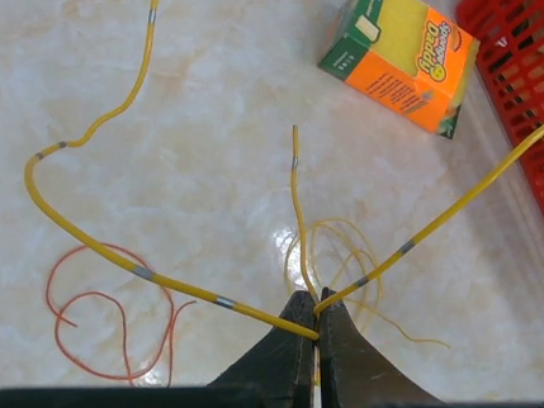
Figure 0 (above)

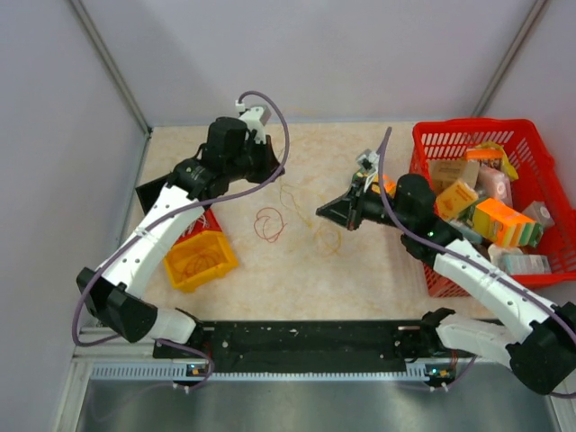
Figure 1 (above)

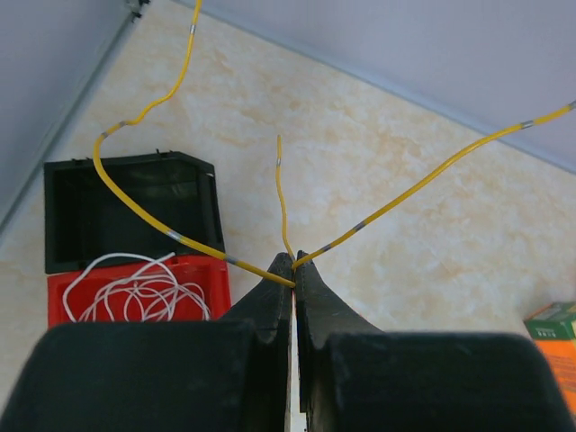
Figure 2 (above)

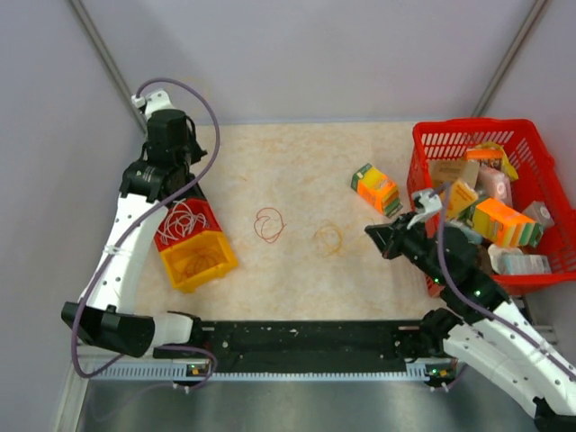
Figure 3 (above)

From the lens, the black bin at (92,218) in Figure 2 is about 43 cm away.
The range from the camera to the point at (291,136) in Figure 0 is 46 cm.
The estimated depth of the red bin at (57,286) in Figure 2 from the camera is 35 cm.
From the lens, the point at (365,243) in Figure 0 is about 47 cm away.
